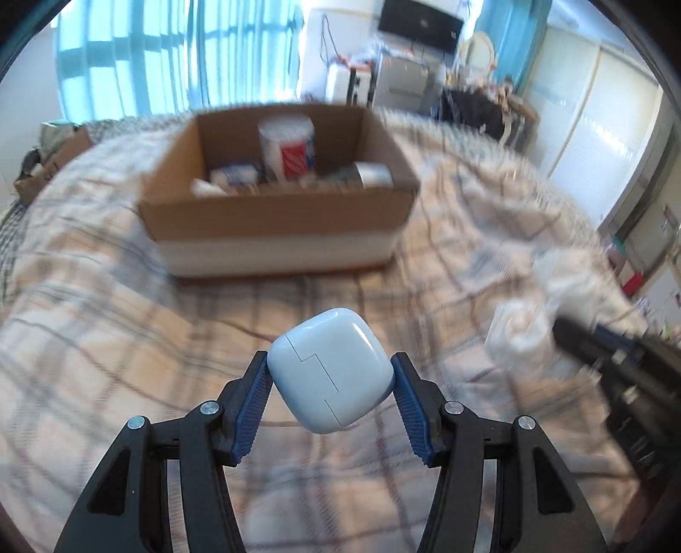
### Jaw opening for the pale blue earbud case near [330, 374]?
48 millimetres

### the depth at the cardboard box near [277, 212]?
178 millimetres

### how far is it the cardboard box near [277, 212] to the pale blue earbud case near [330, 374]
124 millimetres

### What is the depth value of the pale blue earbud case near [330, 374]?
101 millimetres

